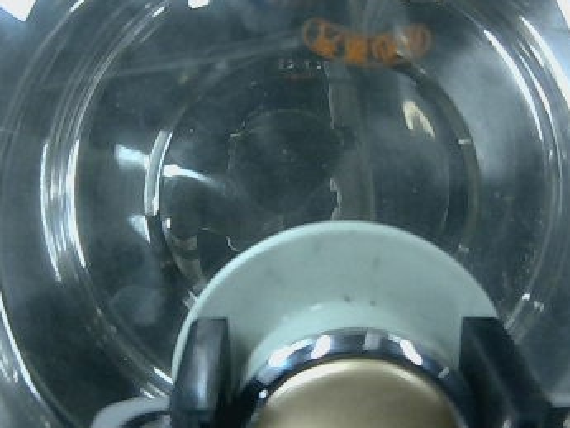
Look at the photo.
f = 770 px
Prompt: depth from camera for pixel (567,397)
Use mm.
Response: 226 millimetres

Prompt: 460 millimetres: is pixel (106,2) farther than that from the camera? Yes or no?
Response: no

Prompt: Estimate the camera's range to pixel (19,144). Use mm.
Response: 209 millimetres

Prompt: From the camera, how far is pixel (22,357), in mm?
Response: 224 millimetres

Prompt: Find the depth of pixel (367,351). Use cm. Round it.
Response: 13 centimetres

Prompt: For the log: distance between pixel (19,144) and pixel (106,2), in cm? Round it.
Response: 5 centimetres

